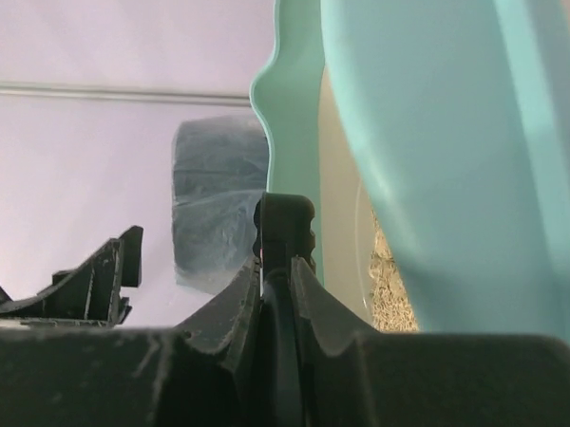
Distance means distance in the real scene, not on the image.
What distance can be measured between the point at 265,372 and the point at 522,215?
108 mm

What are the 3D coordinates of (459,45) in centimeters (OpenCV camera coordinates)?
(6.9, -6.7, 14.7)

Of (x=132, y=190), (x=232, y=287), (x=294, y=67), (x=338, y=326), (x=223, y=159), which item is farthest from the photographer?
(x=132, y=190)

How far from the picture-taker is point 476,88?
143 millimetres

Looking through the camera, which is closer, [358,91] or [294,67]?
[358,91]

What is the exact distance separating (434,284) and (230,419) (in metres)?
0.097

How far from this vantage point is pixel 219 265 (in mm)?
483

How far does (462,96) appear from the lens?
0.143 metres

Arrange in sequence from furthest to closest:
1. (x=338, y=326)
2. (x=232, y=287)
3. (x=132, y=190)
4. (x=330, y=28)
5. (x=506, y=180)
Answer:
(x=132, y=190)
(x=330, y=28)
(x=506, y=180)
(x=232, y=287)
(x=338, y=326)

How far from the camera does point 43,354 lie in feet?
0.105

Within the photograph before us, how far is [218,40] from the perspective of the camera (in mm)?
763

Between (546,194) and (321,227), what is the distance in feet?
1.039

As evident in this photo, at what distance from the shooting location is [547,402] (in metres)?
0.030

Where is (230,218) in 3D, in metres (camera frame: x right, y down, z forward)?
(-0.068, 0.007, 0.461)

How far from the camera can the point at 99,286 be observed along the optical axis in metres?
0.350

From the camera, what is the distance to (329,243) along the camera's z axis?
44.0cm

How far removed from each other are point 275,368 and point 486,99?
0.125m

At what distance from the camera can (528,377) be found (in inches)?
1.22

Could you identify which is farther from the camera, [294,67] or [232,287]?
[294,67]

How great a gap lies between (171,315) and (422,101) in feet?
2.854

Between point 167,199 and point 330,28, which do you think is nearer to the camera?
point 330,28

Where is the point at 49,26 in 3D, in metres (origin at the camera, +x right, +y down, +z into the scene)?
(-0.458, -0.365, 0.713)

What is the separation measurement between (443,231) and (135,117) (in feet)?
3.223
